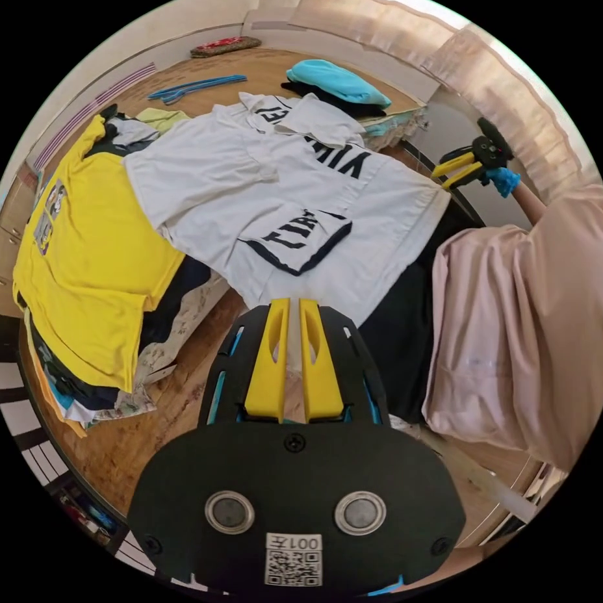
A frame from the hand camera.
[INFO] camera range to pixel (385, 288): 20.1 cm.
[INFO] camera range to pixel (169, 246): 22.5 cm.
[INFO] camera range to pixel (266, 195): 28.1 cm.
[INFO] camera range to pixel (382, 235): 23.8 cm.
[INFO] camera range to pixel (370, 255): 21.9 cm.
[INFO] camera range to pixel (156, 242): 21.4 cm.
